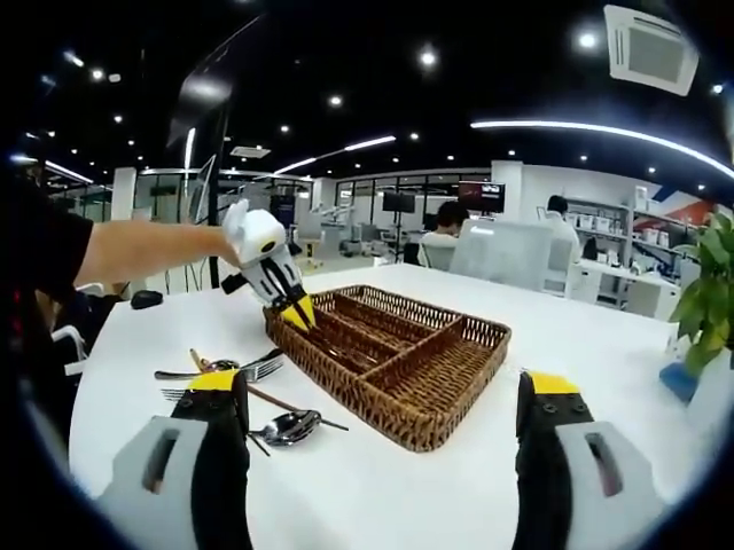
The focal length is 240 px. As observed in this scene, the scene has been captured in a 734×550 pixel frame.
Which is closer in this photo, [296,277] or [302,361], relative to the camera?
[302,361]

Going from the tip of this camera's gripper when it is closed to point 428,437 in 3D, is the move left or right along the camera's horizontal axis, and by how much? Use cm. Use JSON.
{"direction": "right", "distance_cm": 3.1}

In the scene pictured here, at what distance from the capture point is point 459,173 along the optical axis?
16.225 feet

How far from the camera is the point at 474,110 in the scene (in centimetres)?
289.8

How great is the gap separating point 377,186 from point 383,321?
5.53m

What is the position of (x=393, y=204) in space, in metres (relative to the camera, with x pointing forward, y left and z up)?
(4.226, -0.250, 1.111)

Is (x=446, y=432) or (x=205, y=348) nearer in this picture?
(x=446, y=432)

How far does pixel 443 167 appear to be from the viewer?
508.4 cm

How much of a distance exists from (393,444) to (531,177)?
5155mm

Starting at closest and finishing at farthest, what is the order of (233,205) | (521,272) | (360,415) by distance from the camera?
(360,415), (233,205), (521,272)

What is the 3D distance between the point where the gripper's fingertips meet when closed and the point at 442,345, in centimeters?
24.7

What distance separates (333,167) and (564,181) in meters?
5.24

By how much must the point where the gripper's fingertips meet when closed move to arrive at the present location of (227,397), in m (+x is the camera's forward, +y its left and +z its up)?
(-0.056, 0.072, 0.004)

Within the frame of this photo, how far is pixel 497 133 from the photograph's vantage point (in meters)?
3.47

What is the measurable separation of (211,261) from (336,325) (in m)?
0.69

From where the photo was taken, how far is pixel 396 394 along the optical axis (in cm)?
25.6

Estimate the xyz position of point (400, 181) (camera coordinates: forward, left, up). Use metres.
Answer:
(5.473, -0.493, 2.012)

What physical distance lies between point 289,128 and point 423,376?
192.35 inches

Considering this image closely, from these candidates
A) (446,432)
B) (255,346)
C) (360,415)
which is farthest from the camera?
(255,346)

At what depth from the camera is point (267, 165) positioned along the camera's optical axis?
518.6cm

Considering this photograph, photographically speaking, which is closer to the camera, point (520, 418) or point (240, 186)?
point (520, 418)

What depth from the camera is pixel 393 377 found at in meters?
0.27

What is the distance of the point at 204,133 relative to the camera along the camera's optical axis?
10.547 feet

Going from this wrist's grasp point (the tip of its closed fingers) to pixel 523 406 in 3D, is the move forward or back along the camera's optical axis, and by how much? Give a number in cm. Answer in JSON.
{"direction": "back", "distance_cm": 4.9}

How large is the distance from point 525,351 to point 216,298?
2.367ft

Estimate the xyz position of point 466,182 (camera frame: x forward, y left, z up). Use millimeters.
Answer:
(2880, -1117, 1092)

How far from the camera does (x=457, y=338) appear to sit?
39.0 centimetres
